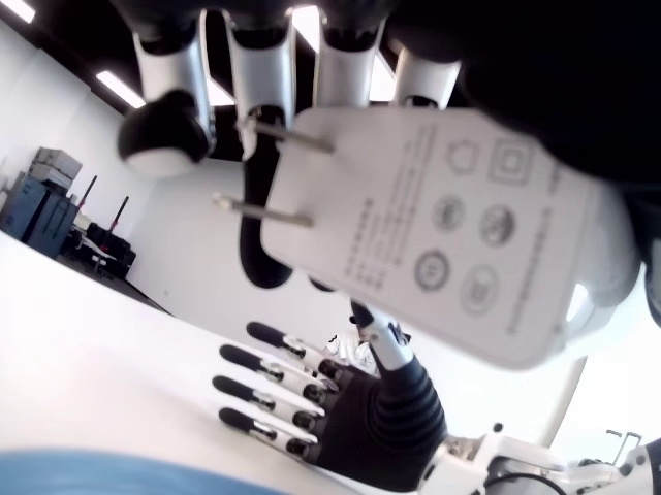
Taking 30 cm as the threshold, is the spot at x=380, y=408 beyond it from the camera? no
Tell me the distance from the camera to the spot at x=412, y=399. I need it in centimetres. approximately 23 cm
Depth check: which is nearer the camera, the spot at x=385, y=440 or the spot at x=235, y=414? the spot at x=385, y=440
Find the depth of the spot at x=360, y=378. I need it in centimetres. approximately 27 cm
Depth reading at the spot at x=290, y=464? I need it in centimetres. approximately 26 cm
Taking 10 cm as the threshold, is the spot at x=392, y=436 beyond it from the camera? yes
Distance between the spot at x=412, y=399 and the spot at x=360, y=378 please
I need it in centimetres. approximately 5 cm
